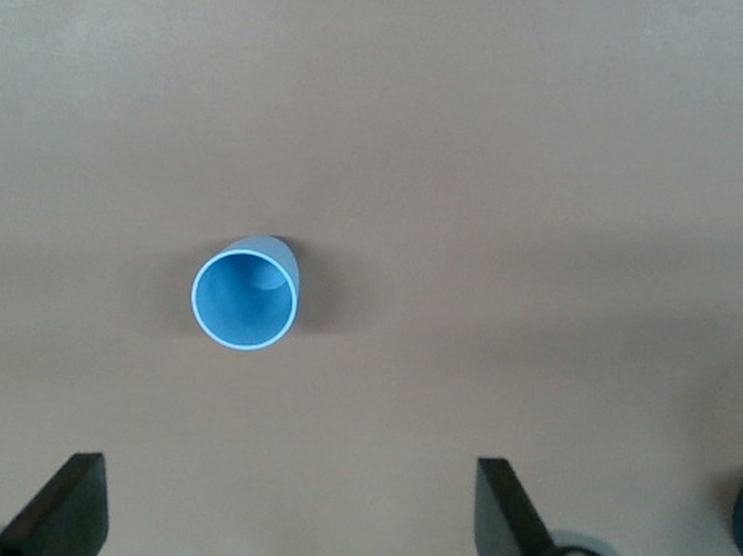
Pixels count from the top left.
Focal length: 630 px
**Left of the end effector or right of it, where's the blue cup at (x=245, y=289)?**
left

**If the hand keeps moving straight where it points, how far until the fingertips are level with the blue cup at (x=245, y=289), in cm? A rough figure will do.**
39

